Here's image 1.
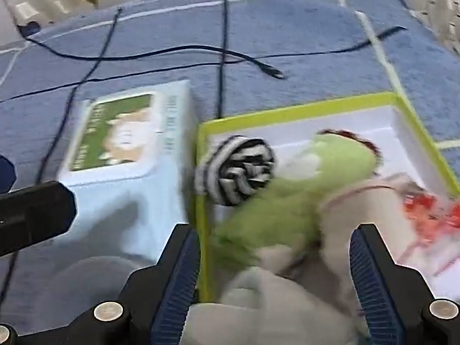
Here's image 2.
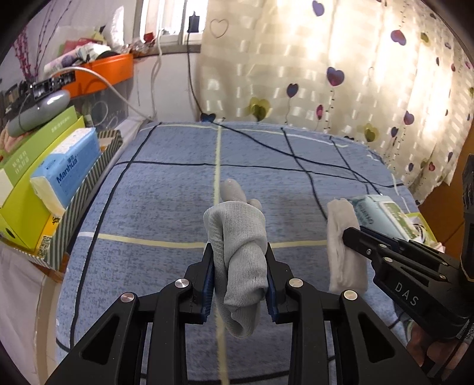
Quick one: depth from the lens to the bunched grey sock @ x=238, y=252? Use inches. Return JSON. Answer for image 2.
{"result_in": 3.5}
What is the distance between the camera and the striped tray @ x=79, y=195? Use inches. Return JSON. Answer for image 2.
{"result_in": 8.0}
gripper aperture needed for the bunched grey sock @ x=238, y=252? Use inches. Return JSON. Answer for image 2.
{"result_in": 1.1}
